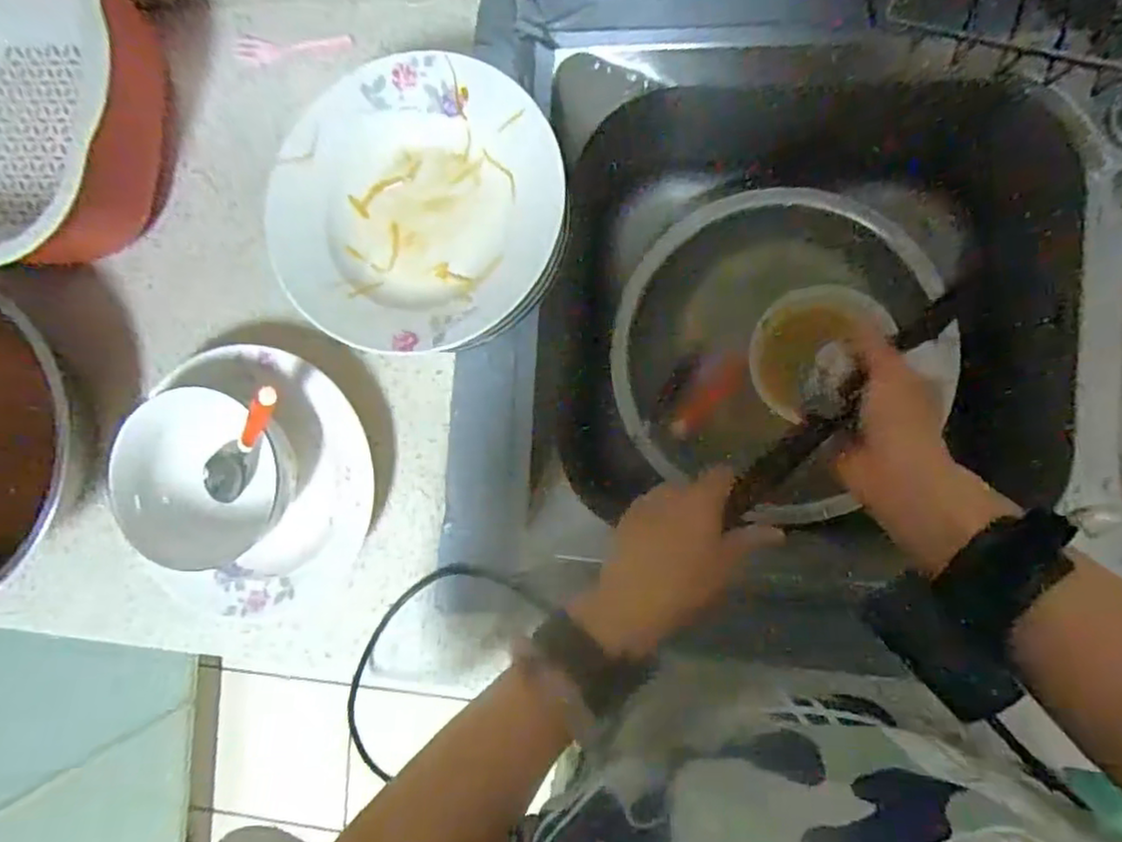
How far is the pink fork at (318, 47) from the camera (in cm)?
51.7
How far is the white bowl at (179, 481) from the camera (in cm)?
47.2
